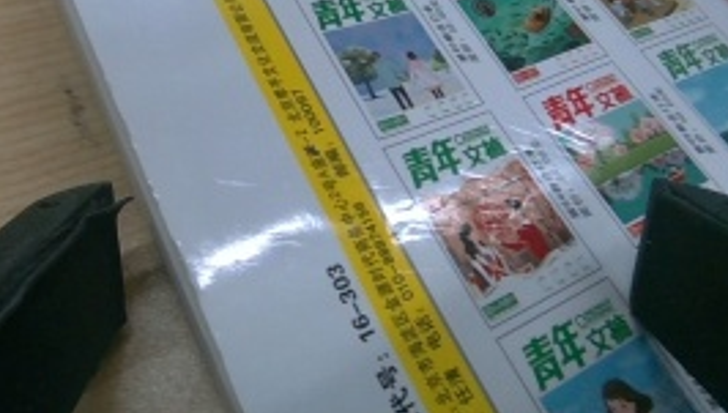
- Which one is closer up, the point at (269,266) or the point at (595,162)?
= point at (269,266)
- Which is the far one, the magazine seen at (444,121) or the point at (168,198)?
= magazine seen at (444,121)
- Estimate depth: the point at (567,181). I need it in inches. Leave out the unit.
= 4.4
